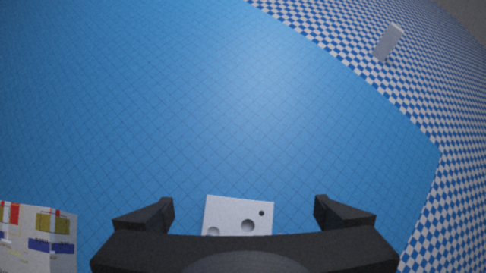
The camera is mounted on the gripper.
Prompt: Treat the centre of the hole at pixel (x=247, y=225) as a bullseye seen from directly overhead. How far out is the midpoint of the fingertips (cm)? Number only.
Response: 1.3

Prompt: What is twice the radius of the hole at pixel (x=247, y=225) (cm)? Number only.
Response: 1.4

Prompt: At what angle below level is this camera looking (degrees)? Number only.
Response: 65

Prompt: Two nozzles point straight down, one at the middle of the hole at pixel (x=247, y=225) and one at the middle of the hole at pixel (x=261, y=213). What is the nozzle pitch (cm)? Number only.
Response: 1.9

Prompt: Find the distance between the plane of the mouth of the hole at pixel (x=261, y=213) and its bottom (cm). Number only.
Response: 0.7

